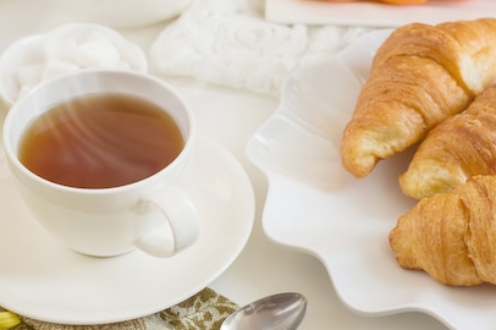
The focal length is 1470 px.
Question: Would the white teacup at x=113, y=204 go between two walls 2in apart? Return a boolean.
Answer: false

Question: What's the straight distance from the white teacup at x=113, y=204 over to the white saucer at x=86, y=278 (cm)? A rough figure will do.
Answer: 5cm

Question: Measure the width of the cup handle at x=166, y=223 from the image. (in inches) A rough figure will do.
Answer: 1in

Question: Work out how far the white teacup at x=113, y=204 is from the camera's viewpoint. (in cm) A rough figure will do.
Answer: 67cm

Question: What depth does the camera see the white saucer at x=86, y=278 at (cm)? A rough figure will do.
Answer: 70cm

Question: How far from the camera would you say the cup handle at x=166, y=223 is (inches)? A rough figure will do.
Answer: 28in

